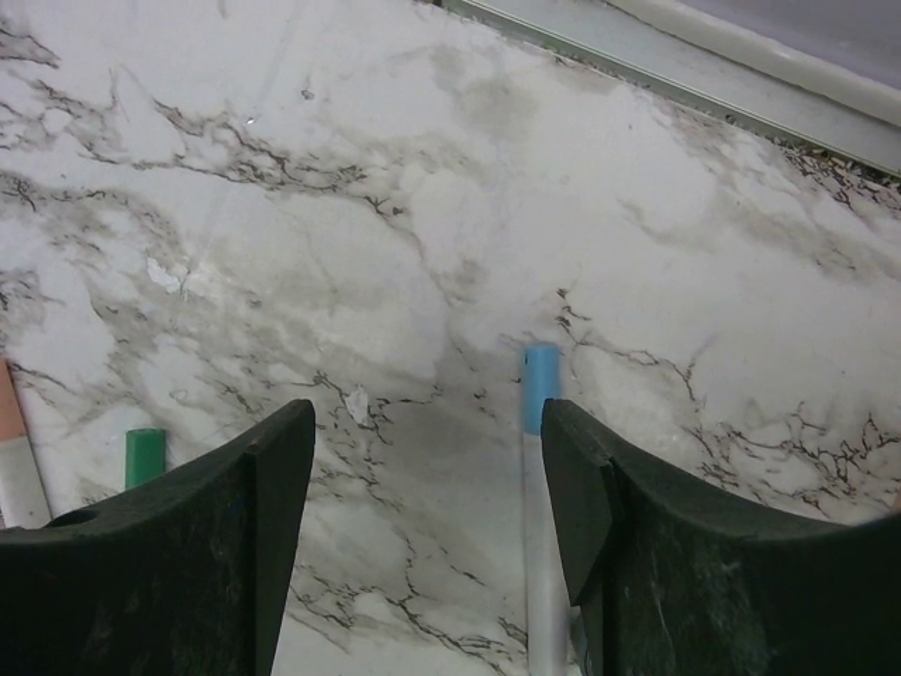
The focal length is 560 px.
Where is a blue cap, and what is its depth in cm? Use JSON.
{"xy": [542, 358], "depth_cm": 19.4}
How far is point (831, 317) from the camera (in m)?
0.20
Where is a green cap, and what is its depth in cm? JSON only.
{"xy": [145, 444], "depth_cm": 19.7}
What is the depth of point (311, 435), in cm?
14.6
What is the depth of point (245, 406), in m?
0.20
